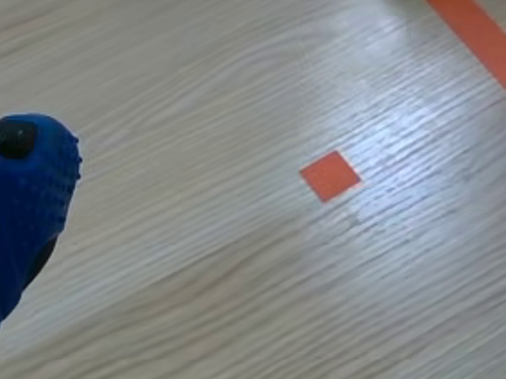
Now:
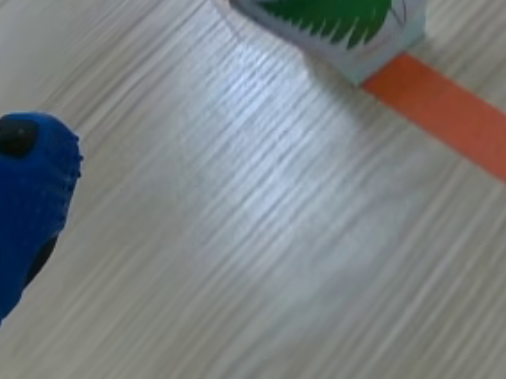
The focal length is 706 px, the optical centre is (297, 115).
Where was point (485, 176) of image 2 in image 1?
[428, 10]
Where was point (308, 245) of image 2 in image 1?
[314, 18]
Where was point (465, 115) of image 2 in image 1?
out of view
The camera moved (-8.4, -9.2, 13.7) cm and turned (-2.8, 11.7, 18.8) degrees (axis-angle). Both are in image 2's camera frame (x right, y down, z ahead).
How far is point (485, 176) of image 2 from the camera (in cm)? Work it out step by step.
Same point in image 1: (428, 10)
Lens distortion: small
With the camera's turn undone = (428, 10) rotated by (2.8, -11.7, -18.8) degrees = (239, -37)
Shift in x = 239 - 485 = -246 px
Pixels from centre = 239 - 297 = -58 px
Depth = (focal length * move right - pixels from centre * move ahead) / shift = (706 * (-8.4) - (-58) * 13.7) / (-246) = (-5930.4 - (-794.6)) / (-246) = -5135.8 / (-246) = 20.9 cm
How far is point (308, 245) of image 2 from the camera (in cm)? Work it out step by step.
Same point in image 1: (314, 18)
Lens distortion: small
With the camera's turn undone = (314, 18) rotated by (2.8, -11.7, -18.8) degrees = (131, 4)
Shift in y = 4 - 245 = -241 px
Pixels from centre = 4 - 115 = -111 px
Depth = (focal length * move down - pixels from centre * move ahead) / shift = (706 * (-9.2) - (-111) * 13.7) / (-241) = (-6495.2 - (-1520.7)) / (-241) = -4974.5 / (-241) = 20.6 cm
